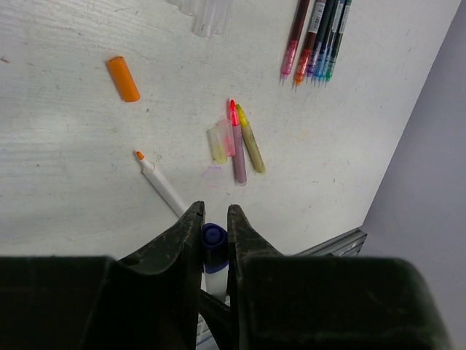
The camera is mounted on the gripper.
Can I get the width of the orange cap seen at [117, 67]?
1.3 centimetres
Which is more close to camera, the dark blue pen cap seen at [214, 237] or the pink pen seen at [238, 158]?
[A] the pink pen [B] the dark blue pen cap
[B]
What's the depth of the slim yellow plastic pen seen at [250, 140] in this frame?
[A] 31.5 centimetres [B] 50.6 centimetres [C] 81.3 centimetres
[A]
Can you tell how far the orange cap seen at [117, 67] is from the camera?
[A] 30.9 centimetres [B] 12.7 centimetres [C] 19.8 centimetres [D] 8.2 centimetres
[C]
